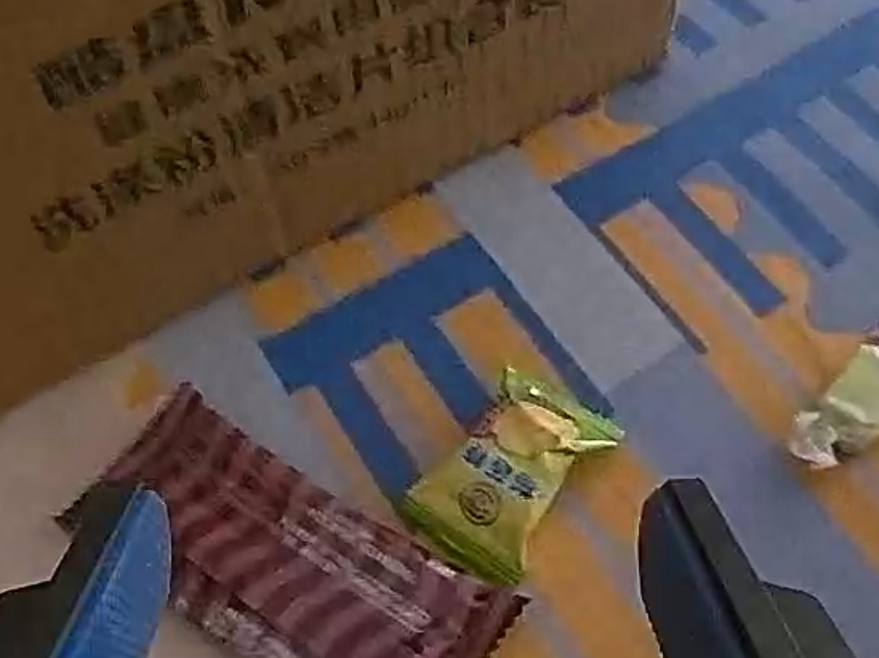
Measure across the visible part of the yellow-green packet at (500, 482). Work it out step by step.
Actual size ≈ 4.2 cm
Opposite edges: (449, 559), (556, 399)
Size in the image = √((556 - 449)² + (559 - 399)²) = 192 px
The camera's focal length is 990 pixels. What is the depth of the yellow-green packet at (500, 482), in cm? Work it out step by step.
Distance = focal length × actual size / size in the image = 990 × 4.2 / 192 = 21.7 cm
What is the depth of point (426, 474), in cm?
21.8
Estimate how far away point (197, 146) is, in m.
0.206
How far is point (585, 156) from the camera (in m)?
0.266
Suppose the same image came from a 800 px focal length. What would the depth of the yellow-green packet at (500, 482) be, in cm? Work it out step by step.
Distance = focal length × actual size / size in the image = 800 × 4.2 / 192 = 17.5 cm
